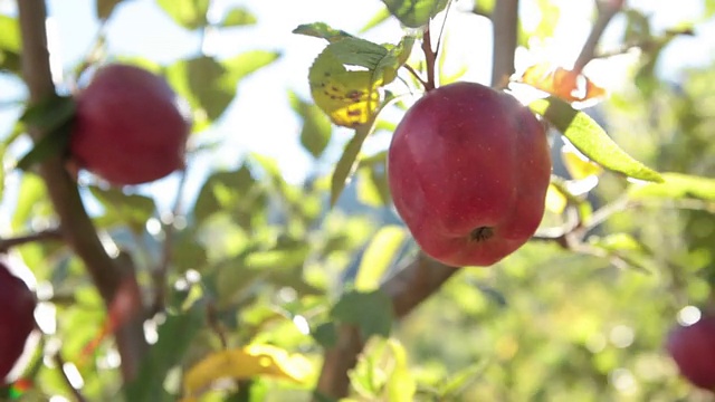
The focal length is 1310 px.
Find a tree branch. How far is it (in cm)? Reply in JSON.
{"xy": [401, 305], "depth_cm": 78.5}
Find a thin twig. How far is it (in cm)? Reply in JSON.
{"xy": [168, 248], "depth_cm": 87.8}
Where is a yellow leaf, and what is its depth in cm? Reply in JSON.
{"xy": [561, 83], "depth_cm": 59.2}
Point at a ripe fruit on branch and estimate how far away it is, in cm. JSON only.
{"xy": [468, 174], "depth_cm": 55.1}
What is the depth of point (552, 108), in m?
0.56
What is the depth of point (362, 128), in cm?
56.7
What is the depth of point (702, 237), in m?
1.09
